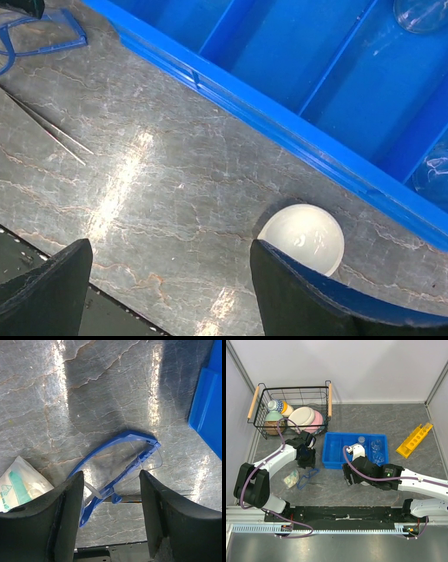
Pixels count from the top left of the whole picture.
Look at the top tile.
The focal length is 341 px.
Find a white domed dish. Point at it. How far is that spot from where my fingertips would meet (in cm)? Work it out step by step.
Where the fingertips would meet: at (170, 247), depth: about 14.9 cm
White domed dish: at (301, 240), depth: about 27.8 cm
Forward = object depth - fingertip depth = 27.8 - 14.9 = 12.9 cm
Right of the fingertips: about 10.6 cm
Down from the fingertips: about 1.2 cm
Distance = sqrt(forward^2 + right^2 + down^2) = sqrt(12.9^2 + 10.6^2 + 1.2^2) = 16.7 cm
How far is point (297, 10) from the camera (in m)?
0.282
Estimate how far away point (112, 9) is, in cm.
22.2
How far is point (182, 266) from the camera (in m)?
0.310
